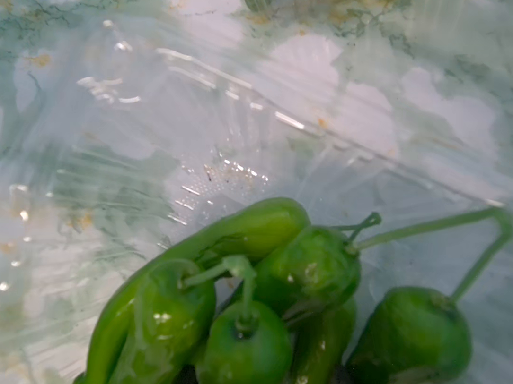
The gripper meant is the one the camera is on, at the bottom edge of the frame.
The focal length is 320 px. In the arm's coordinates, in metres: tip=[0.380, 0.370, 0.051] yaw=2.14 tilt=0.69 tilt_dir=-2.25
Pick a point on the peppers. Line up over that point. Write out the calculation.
Peppers: pixel (308, 264)
Spot straight below the gripper: (255, 383)
Offset right in the picture ~ 0.017 m
Offset up in the picture ~ 0.033 m
Picture right, in the arm's axes = (cos(yaw), sin(yaw)) = (cos(2.14), sin(2.14)) = (-0.539, 0.842)
Picture up, in the arm's axes = (-sin(yaw), cos(yaw)) = (-0.842, -0.539)
Move = offset right * picture right + offset up * picture up = 0.017 * (-0.539, 0.842) + 0.033 * (-0.842, -0.539) = (-0.037, -0.003) m
New position = tip + move = (0.380, 0.370) + (-0.037, -0.003) = (0.343, 0.367) m
Distance to move = sqrt((-0.037)**2 + (-0.003)**2) = 0.037 m
Lined up before the move (within 0.02 m)? 0.037 >= 0.02, so no
